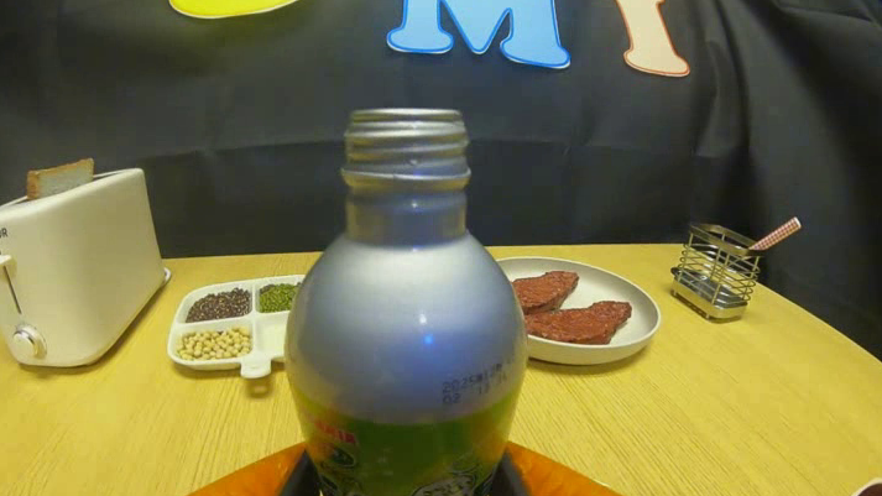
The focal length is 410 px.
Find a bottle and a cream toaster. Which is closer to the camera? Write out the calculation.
Bottle: at (407, 322), depth: about 7.8 cm
Cream toaster: at (66, 251), depth: about 22.6 cm
Depths: 7.8 < 22.6
Closer to the camera: bottle
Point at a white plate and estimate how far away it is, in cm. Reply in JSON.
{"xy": [599, 285], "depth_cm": 41.0}
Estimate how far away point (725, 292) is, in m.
0.37
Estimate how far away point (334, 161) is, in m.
0.57
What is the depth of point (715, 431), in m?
0.21
